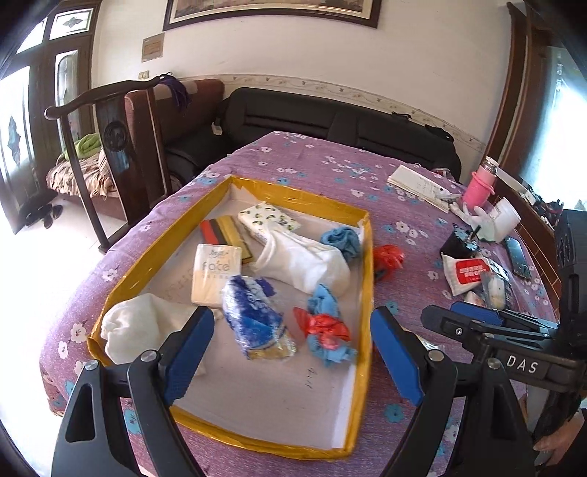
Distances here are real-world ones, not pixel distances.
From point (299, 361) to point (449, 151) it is 72.0 inches.
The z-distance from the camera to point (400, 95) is 52.0 inches.
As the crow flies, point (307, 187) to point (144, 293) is 13.0 inches.
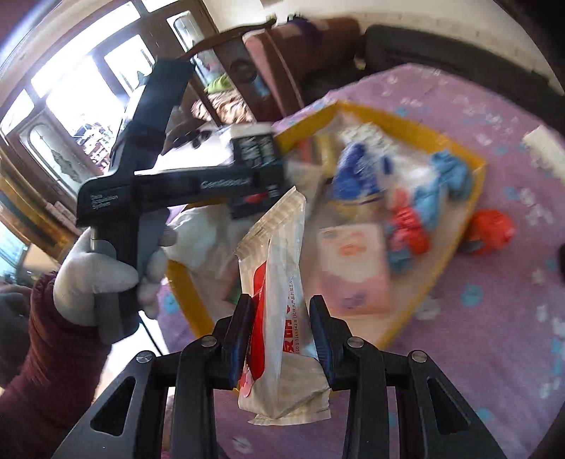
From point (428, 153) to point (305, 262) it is 8.3 inches.
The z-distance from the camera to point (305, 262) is 7.2 inches.
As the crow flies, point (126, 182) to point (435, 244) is 9.1 inches.
